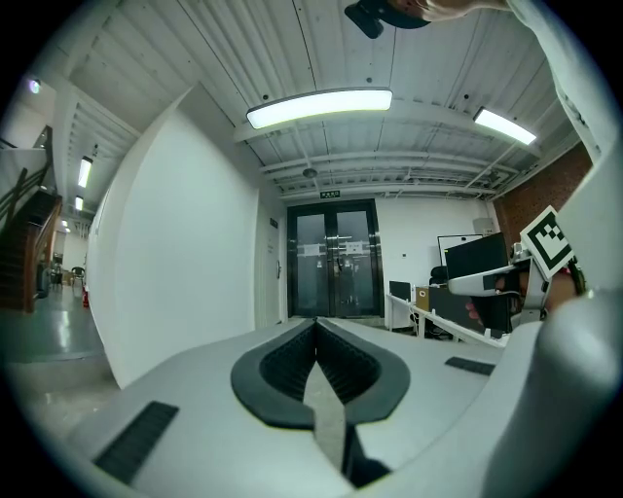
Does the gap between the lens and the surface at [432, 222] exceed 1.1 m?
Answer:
Yes.
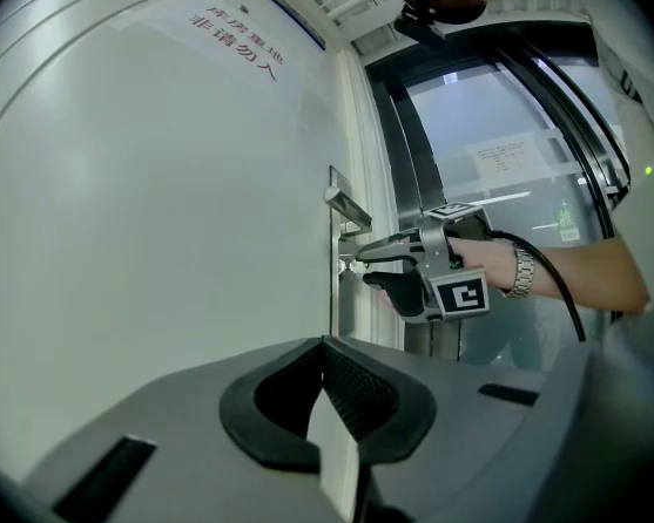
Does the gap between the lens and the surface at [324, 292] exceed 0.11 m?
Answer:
Yes.
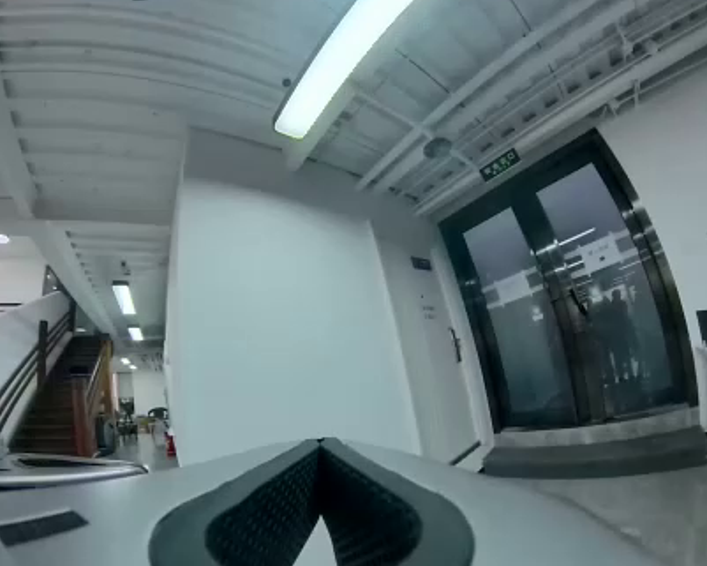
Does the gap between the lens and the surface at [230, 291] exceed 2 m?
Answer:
No.
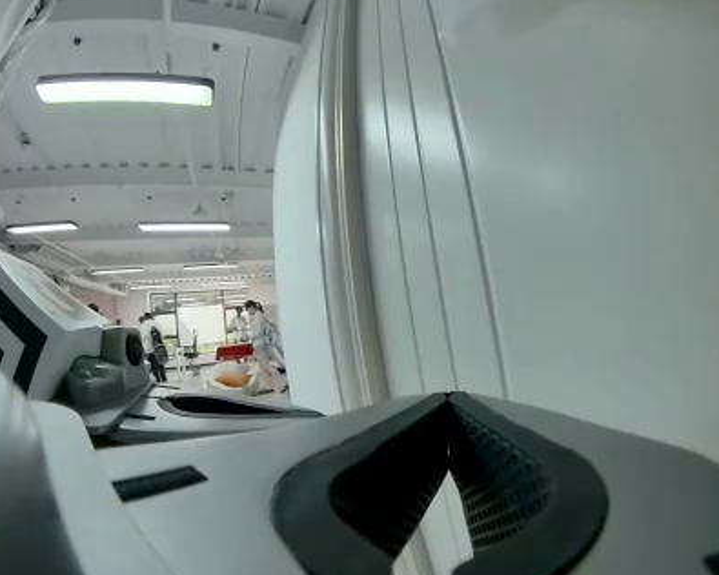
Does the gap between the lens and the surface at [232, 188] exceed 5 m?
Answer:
No.
